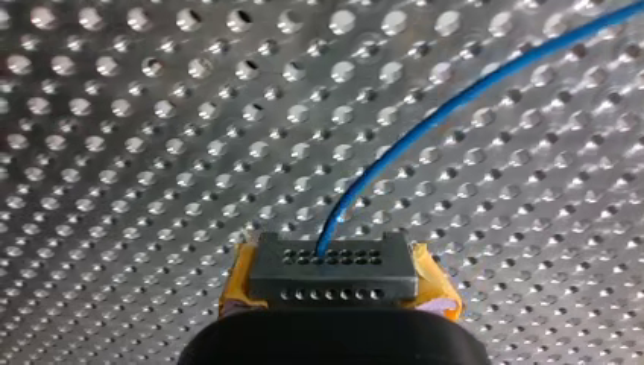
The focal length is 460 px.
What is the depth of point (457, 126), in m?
0.201
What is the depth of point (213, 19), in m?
0.180
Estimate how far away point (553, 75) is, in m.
0.183
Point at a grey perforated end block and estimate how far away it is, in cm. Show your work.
Pixel: (363, 274)
Endpoints: (252, 269), (413, 269)
Size in pixels = 413 - 252 = 161 px
True size ≈ 4.0 cm
Depth = focal length * true size / size in pixels = 460 * 4.0 / 161 = 11.4 cm
